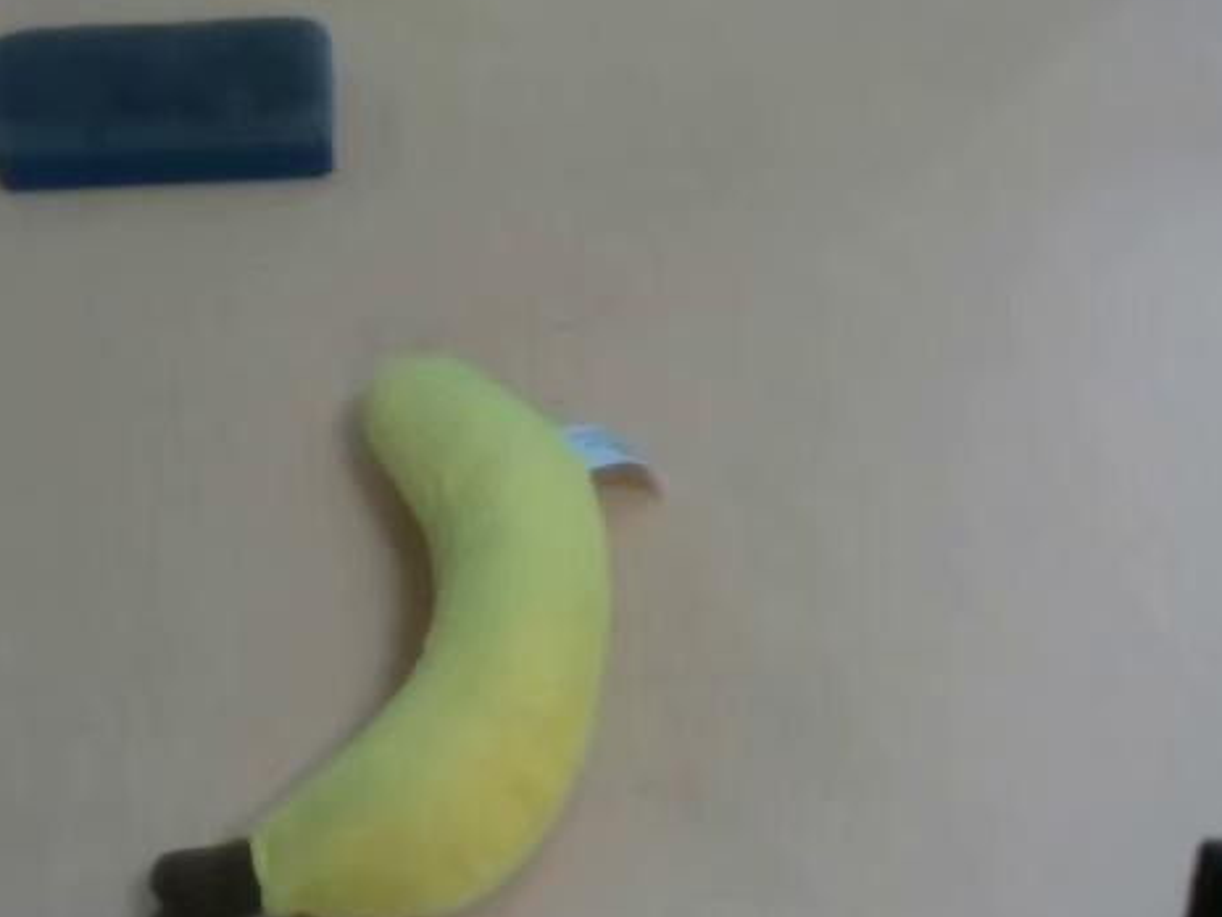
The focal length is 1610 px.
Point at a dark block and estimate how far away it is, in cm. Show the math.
Position in the image: (159, 104)
Endpoints: (151, 25), (158, 183)
Size in pixels = √((158 - 151)² + (183 - 25)²) = 158 px
Actual size ≈ 5.4 cm
Depth = focal length · actual size / size in pixels = 1610 · 5.4 / 158 = 55.0 cm
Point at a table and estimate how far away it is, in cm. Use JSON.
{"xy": [1007, 354], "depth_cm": 50.2}
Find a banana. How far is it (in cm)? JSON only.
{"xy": [501, 699], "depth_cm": 37.4}
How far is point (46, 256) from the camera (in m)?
0.504
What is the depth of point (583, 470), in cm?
42.8
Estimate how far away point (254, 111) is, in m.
0.516
